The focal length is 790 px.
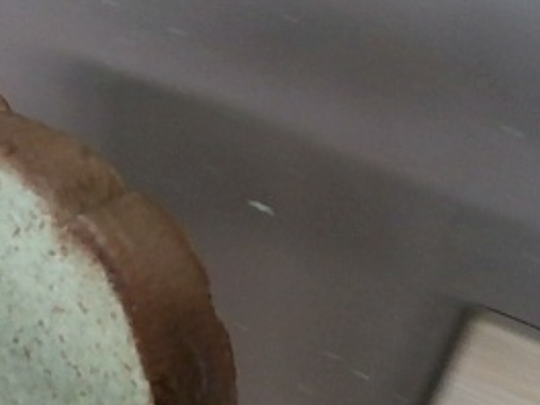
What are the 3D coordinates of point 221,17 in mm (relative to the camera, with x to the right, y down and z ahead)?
(-21, -78, 333)

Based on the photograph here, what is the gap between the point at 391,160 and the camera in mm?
327

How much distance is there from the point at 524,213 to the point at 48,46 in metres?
0.221

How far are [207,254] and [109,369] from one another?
215 millimetres

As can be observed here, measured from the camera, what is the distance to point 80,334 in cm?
15.3

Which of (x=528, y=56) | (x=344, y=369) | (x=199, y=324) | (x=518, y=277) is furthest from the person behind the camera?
(x=344, y=369)

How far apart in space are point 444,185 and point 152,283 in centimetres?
20.5

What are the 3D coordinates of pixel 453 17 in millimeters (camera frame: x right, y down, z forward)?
(69, -70, 306)

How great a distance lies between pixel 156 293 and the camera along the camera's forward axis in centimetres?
14.0

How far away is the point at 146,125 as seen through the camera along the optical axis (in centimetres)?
35.6

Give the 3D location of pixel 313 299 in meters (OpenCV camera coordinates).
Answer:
(0.019, 0.043, 0.352)

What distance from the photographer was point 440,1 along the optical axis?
0.306 m

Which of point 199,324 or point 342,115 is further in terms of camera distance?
point 342,115

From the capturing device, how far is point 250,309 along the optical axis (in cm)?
36.3

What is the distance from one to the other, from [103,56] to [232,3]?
0.066 metres

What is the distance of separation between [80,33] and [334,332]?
17.6 cm

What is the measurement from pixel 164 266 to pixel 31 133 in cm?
5.3

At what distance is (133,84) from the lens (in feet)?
1.157

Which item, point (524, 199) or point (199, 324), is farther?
point (524, 199)

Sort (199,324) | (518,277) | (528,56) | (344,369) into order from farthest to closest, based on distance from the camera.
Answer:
1. (344,369)
2. (518,277)
3. (528,56)
4. (199,324)

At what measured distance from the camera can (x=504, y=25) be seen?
0.302m

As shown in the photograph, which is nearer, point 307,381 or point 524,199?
point 524,199

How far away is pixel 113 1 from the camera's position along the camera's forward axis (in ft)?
1.135
